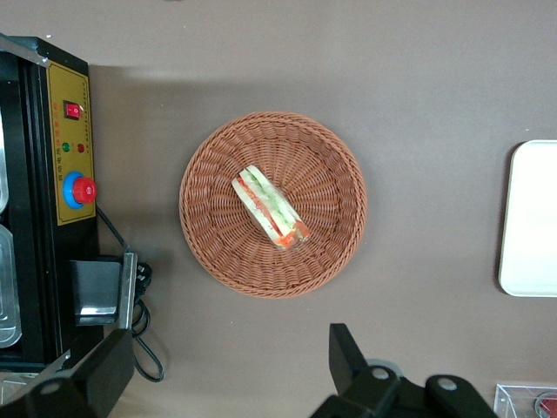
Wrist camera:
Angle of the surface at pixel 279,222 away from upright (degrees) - 55 degrees
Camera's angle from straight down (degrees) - 8 degrees
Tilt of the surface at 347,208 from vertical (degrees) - 30 degrees
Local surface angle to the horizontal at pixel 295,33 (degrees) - 0 degrees
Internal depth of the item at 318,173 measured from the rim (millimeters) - 43 mm
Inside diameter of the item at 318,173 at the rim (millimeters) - 275 mm
